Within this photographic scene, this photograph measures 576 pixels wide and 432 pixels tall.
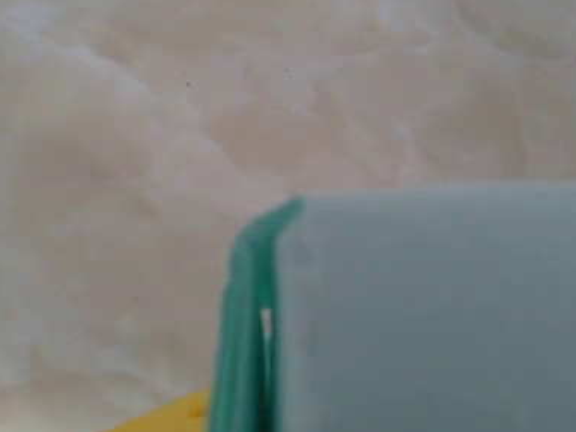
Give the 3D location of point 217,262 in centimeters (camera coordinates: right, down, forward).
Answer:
(-1.7, 1.1, 13.9)

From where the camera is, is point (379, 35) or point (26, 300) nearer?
point (26, 300)

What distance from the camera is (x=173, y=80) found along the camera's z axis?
0.475 ft

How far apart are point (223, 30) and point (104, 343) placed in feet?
0.27

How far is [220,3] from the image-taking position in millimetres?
149

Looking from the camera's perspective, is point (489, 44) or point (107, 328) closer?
point (107, 328)

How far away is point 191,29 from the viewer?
0.15 m

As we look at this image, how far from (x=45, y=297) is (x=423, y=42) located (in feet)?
0.37

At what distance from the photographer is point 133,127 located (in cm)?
14.2

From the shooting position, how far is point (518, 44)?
0.523ft

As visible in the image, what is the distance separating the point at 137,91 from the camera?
0.14 meters

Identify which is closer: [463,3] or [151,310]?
[151,310]

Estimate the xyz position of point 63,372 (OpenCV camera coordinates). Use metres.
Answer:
(-0.050, 0.035, 0.132)

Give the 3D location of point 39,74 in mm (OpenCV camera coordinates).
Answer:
(-60, -34, 140)

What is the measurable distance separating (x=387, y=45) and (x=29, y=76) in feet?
0.30

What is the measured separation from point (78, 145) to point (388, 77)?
0.261ft

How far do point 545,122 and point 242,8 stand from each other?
0.09 m

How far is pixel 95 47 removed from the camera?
0.470 ft

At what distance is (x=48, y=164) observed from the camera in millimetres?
138

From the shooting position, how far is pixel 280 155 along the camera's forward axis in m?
0.15

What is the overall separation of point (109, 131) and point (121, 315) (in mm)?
44
